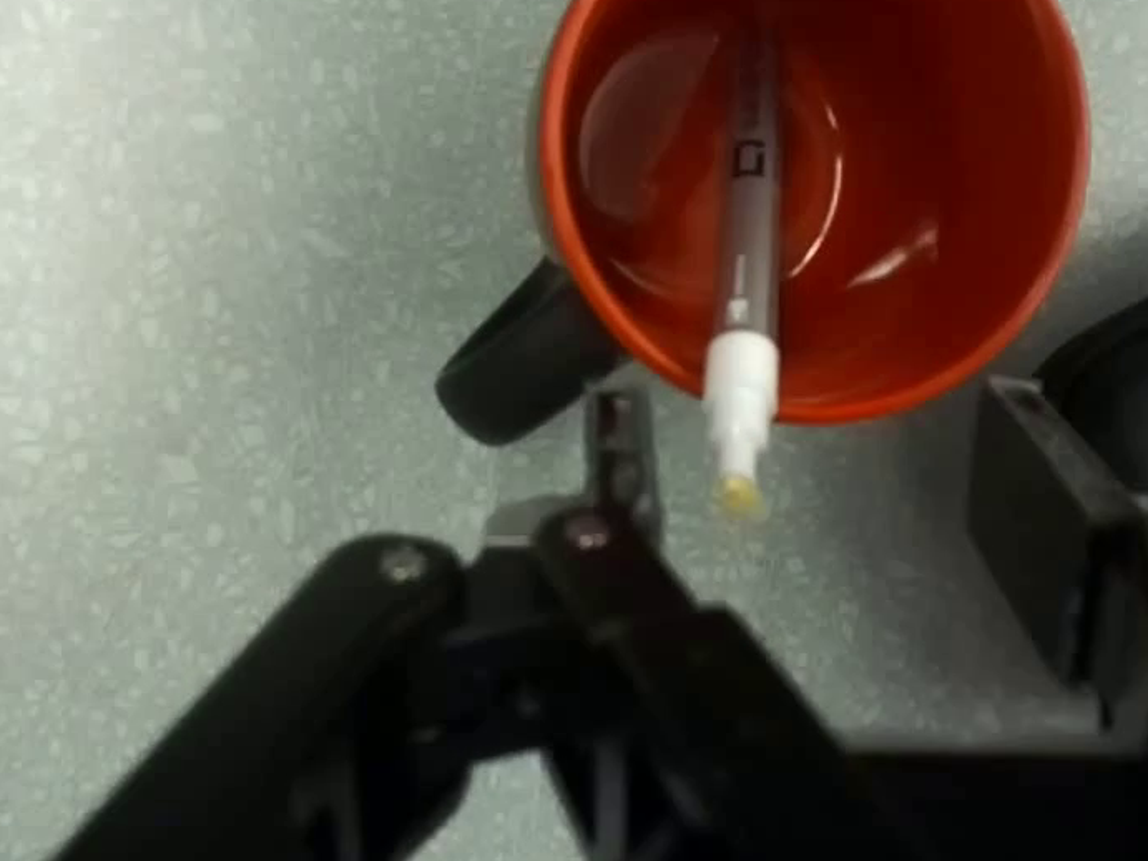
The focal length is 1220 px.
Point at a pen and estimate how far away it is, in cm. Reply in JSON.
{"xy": [748, 241], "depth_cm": 19.9}
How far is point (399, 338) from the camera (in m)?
0.267
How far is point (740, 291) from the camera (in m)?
0.190
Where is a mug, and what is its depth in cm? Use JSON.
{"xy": [929, 158], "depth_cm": 23.4}
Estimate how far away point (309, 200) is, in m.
0.262
